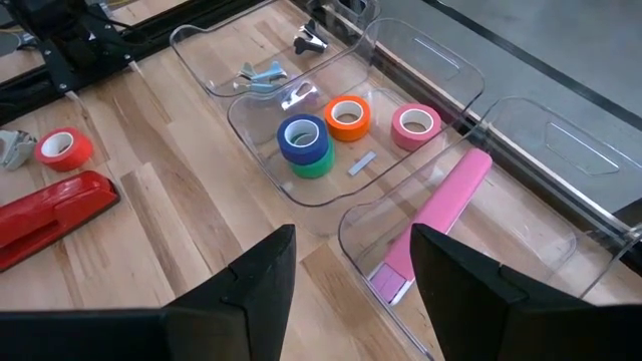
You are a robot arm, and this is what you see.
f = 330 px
[request] Side offset from my fingertips to the pink stapler at column 440, row 205?
[reply] That's 10.0 cm to the right.
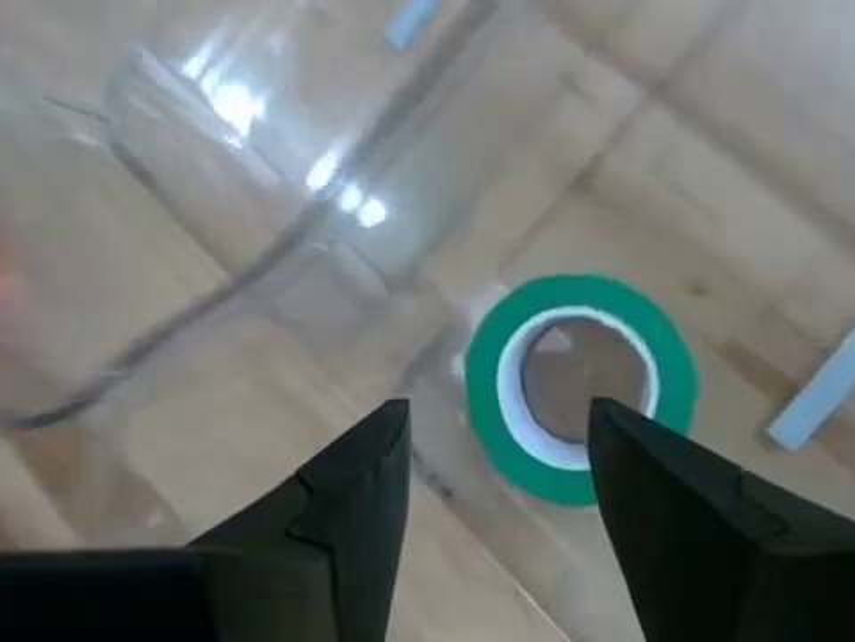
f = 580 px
[request] Side offset from my fingertips to the green tape at column 579, row 386?
[reply] That's 3.0 cm to the right.
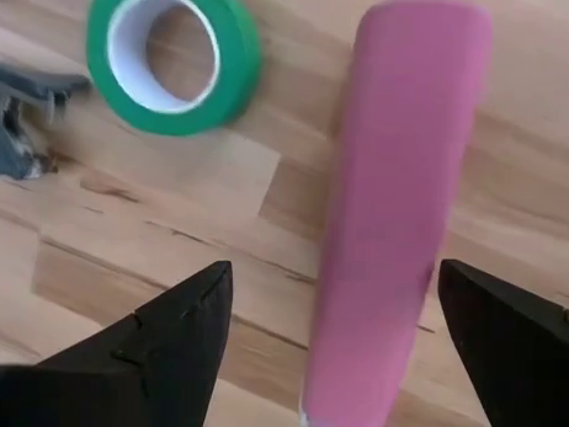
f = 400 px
[request] Side offset from my fingertips to the grey staple remover at column 8, row 113?
[reply] That's 14.3 cm to the left.
